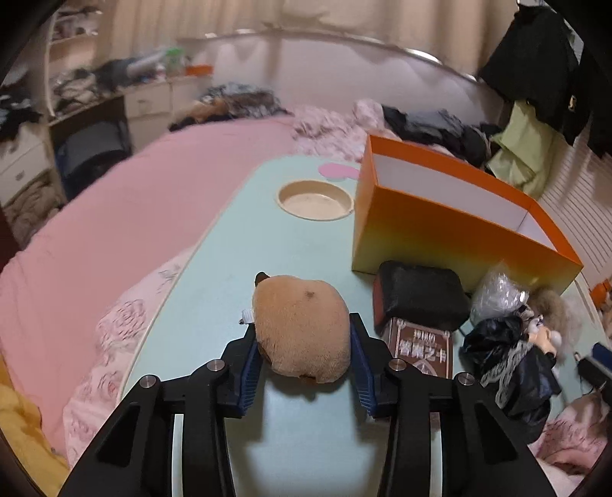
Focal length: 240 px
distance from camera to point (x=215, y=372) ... 70 mm.
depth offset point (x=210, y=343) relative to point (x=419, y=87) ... -851 mm.
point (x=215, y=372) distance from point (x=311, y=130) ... 1011 mm.
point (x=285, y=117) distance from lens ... 1165 mm.
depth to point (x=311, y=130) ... 890 mm.
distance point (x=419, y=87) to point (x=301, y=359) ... 1507 mm.
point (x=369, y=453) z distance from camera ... 82 mm.
